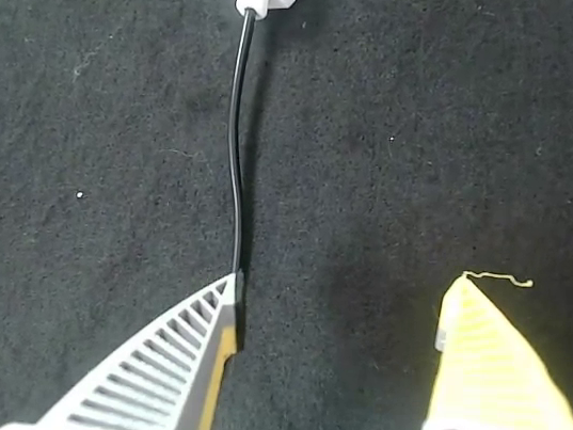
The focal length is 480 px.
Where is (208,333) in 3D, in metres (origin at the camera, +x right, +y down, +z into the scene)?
(-0.016, 0.025, 0.102)

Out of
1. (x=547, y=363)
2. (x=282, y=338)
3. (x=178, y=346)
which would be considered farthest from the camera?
(x=282, y=338)

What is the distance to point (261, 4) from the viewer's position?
0.167m

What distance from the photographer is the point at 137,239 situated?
0.182 metres

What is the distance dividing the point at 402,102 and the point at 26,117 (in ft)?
0.505

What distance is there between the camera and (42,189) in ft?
0.640

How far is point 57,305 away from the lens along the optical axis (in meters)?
0.187

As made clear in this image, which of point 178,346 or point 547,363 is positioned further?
point 547,363

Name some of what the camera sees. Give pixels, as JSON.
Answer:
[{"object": "black cord", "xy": [238, 172]}]

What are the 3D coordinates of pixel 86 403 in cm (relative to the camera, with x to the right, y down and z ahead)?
(-3.4, 3.3, 8.3)

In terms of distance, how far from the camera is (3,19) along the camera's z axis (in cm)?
21.2

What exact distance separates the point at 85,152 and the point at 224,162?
0.060 m

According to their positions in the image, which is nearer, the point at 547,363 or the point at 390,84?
the point at 547,363

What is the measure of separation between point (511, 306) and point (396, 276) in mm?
33

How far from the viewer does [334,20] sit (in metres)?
0.174

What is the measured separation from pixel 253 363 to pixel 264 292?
0.024 metres

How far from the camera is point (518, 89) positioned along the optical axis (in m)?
0.156

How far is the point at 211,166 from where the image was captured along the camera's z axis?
17.9cm
